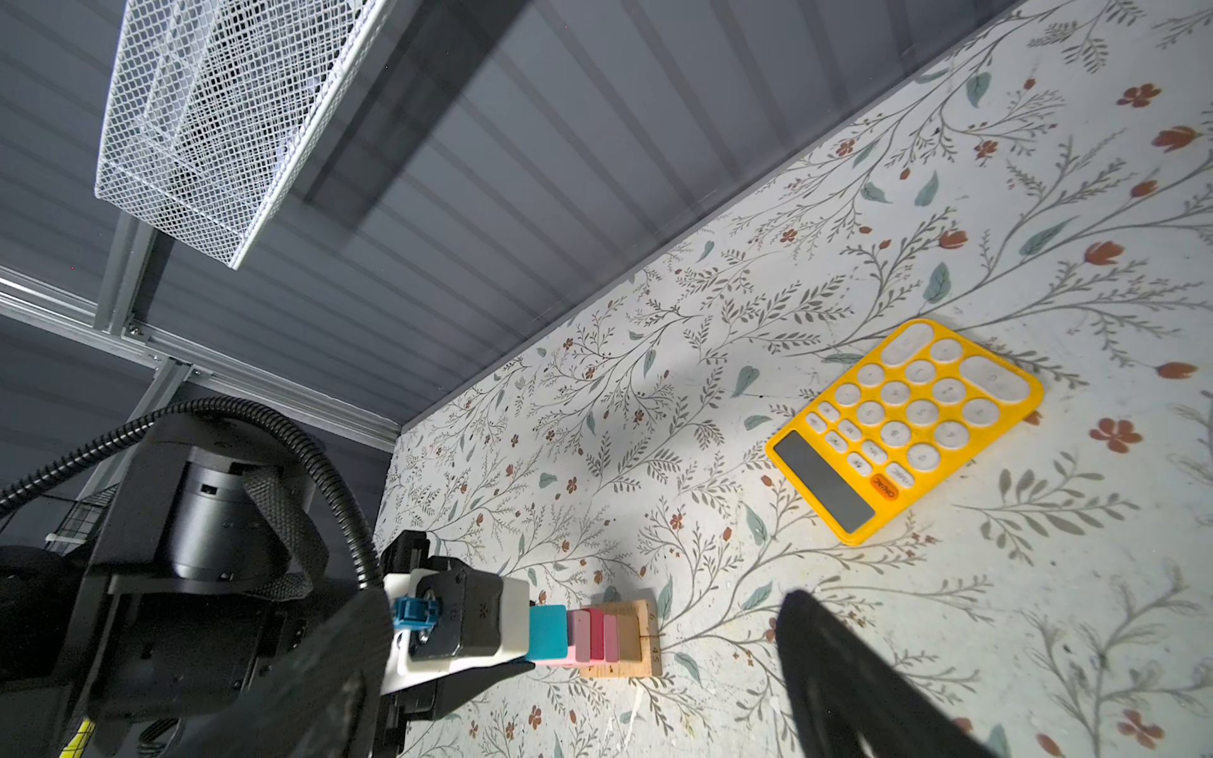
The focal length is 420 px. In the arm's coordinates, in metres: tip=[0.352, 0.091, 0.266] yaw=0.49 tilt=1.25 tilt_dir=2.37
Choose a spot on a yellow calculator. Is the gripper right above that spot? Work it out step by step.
Yellow calculator: pixel (920, 406)
Spot straight below the gripper: (878, 679)
Offset right in the picture ~ 0.080 m
Offset up in the picture ~ 0.132 m
Picture right, in the arm's axes = (cos(yaw), sin(yaw)) = (cos(0.49), sin(0.49)) = (0.882, 0.471)
Picture up, in the arm's axes = (-sin(yaw), cos(yaw)) = (-0.471, 0.882)
Move = offset right * picture right + offset up * picture up = 0.080 * (0.882, 0.471) + 0.132 * (-0.471, 0.882) = (0.008, 0.154) m
Target = tip + move = (0.352, 0.091) + (0.008, 0.154) = (0.360, 0.245) m
Length of the move = sqrt(0.008**2 + 0.154**2) = 0.154 m
Lined up (within 0.02 m)? 0.154 >= 0.02, so no
